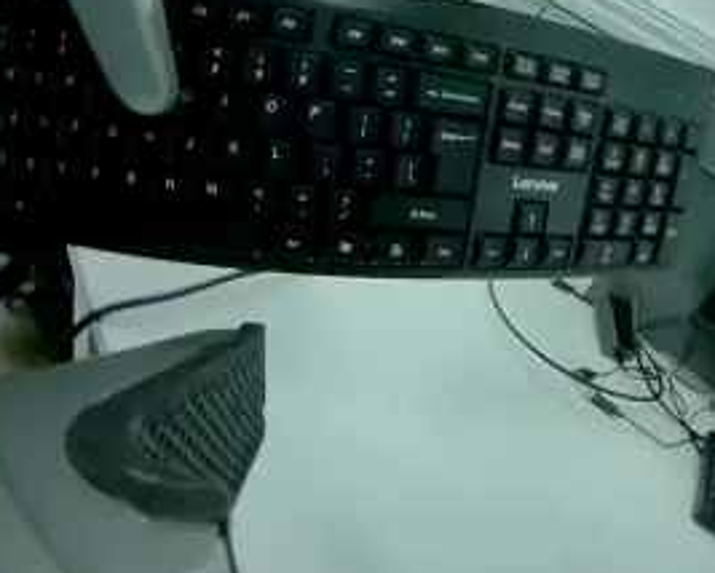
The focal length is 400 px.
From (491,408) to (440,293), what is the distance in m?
0.14

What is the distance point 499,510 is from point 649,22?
353.4 centimetres

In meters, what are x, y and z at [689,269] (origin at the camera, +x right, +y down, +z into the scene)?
(0.469, 0.010, 0.472)

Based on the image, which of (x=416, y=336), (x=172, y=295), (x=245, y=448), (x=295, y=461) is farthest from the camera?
(x=416, y=336)

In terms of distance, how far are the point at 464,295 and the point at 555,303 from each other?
17.5 centimetres

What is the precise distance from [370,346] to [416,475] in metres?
0.11

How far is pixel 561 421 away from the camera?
14.66 inches

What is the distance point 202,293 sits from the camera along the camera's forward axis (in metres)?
0.32

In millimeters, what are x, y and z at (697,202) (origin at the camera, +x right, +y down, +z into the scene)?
(475, -87, 438)

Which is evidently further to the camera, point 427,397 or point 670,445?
point 670,445

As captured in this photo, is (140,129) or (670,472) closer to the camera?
(140,129)

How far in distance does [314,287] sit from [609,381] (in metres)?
0.36

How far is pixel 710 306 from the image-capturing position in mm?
398

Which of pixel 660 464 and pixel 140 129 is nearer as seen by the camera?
pixel 140 129

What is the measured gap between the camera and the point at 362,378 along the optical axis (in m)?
0.33

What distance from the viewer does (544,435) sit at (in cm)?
35.2

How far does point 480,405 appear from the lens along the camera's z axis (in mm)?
352

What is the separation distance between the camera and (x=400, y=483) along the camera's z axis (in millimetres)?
273

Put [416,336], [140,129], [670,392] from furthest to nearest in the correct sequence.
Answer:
[670,392]
[416,336]
[140,129]

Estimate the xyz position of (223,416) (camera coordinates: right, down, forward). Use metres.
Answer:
(-0.026, 0.025, 0.084)

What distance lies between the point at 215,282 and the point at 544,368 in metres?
0.33

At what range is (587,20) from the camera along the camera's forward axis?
2554 millimetres

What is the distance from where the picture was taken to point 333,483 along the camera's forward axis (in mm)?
257
